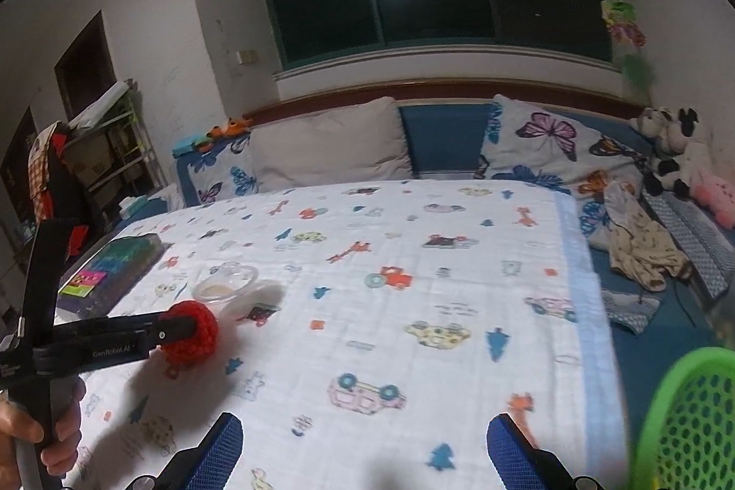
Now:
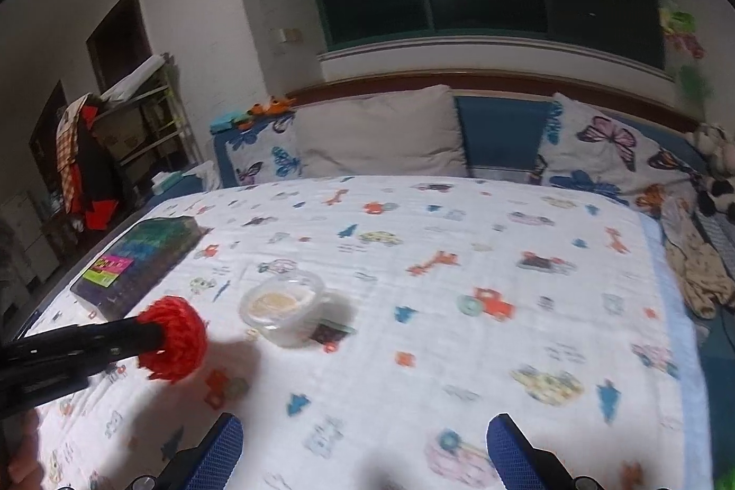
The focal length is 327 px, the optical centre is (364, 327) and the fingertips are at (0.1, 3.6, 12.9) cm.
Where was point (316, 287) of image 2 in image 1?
[251, 278]
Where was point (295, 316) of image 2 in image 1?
[232, 300]
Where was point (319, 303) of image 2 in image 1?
[254, 291]
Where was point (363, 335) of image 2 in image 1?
[286, 310]
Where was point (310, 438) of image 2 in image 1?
[241, 388]
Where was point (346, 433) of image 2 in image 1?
[268, 382]
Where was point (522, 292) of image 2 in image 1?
[422, 266]
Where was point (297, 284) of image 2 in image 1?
[235, 277]
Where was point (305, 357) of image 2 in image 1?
[240, 331]
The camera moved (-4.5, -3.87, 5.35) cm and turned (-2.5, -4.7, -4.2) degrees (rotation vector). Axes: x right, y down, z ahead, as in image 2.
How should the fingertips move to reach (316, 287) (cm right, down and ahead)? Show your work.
Same point in image 1: (251, 278)
Lens distortion: too large to triangulate
Depth by eye ≈ 26.1 cm
Right of the camera = (x - centre x) * depth / focal length = (316 - 364) * 26.1 / 327 = -3.8 cm
Down from the camera = (y - centre y) * depth / focal length = (287 - 327) * 26.1 / 327 = -3.2 cm
From the fingertips = (right, down, depth) - fingertips = (-3.8, -3.2, 26.1) - (0.1, 3.6, 12.9) = (-3.9, -6.8, 13.2) cm
If I closed now, would that point be between the fingertips? no
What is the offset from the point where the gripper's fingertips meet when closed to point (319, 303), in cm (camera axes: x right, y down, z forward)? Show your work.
Same point in image 1: (254, 291)
Lens distortion: too large to triangulate
Depth by eye ≈ 25.4 cm
Right of the camera = (x - centre x) * depth / focal length = (319 - 364) * 25.4 / 327 = -3.5 cm
Down from the camera = (y - centre y) * depth / focal length = (303 - 327) * 25.4 / 327 = -1.9 cm
From the fingertips = (right, down, depth) - fingertips = (-3.5, -1.9, 25.4) - (0.1, 3.6, 12.9) = (-3.6, -5.5, 12.5) cm
If I closed now, would that point be between the fingertips? no
